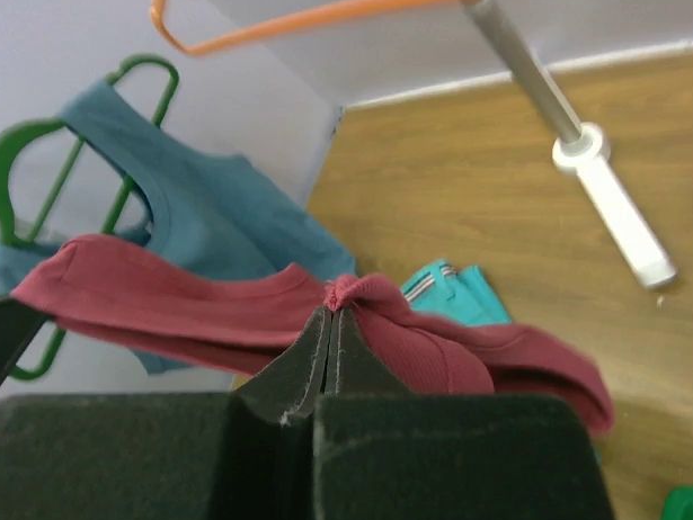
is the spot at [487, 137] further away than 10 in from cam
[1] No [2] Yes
2
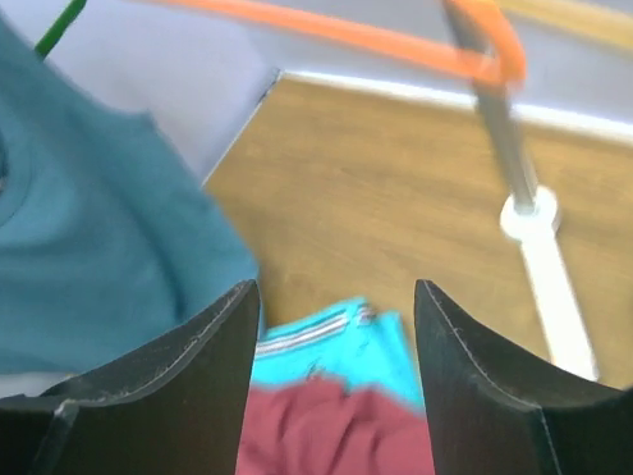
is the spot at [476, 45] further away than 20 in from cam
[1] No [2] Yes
1
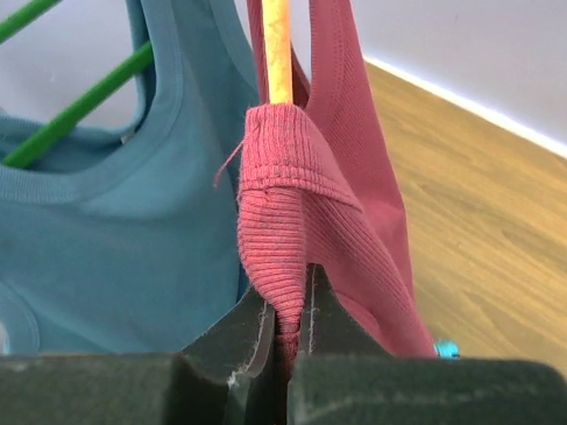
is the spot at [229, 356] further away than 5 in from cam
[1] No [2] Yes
1
